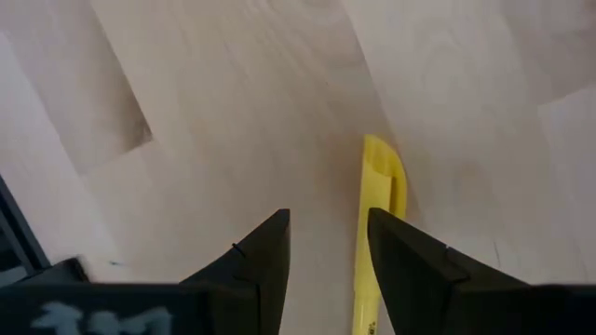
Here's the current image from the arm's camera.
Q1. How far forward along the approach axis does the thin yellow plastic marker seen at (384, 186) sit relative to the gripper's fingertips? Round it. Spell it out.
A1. one centimetre

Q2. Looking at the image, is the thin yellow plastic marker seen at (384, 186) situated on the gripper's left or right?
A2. right

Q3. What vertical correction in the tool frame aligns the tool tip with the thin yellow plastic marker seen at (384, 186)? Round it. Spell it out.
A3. up by one centimetre

